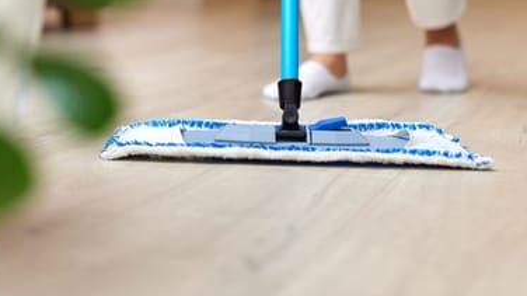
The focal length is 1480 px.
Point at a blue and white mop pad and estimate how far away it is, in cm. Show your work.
Pixel: (292, 153)
Edge pixels: (107, 142), (491, 159)
Apparent size = √((491 − 107)² + (159 − 142)²) = 384 px
True size ≈ 42.4 cm
Depth = focal length × true size / apparent size = 1480 × 42.4 / 384 = 163.4 cm
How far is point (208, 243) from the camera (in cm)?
131.7
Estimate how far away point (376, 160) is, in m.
1.59
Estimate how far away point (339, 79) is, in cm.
221.7
